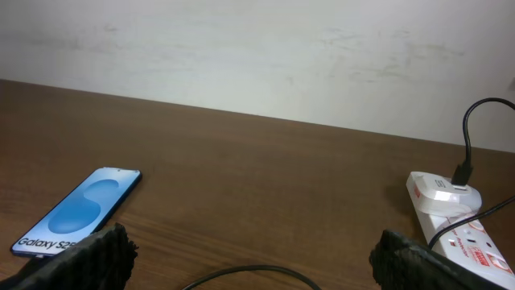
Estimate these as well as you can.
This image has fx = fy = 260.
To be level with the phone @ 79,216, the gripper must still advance 18 cm.
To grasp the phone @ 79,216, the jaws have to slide left.
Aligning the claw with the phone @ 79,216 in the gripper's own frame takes 22 cm left and 14 cm down.
